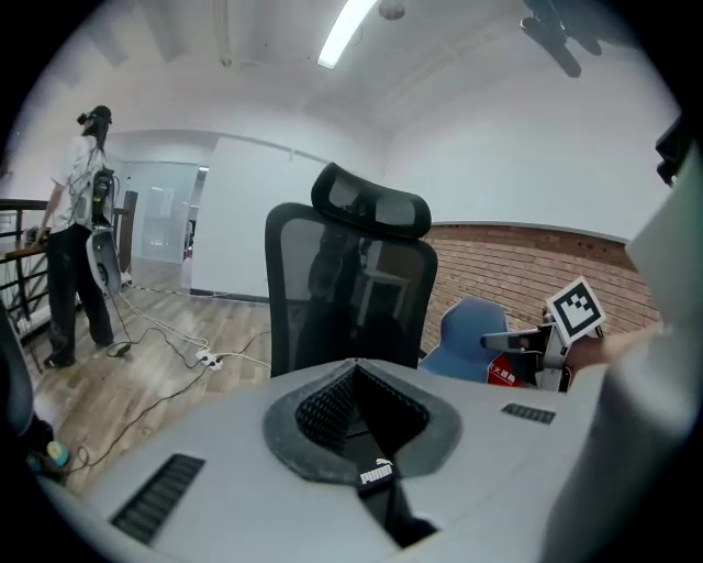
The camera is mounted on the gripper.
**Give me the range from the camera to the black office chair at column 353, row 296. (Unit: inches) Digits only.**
16.3

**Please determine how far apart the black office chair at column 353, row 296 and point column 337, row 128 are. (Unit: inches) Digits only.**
104.0

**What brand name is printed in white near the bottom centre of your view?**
Puma

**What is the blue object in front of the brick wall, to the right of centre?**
It is a blue chair.

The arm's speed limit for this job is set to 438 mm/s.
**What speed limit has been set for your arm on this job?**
438 mm/s

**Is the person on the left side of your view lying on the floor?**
No, the person is standing.

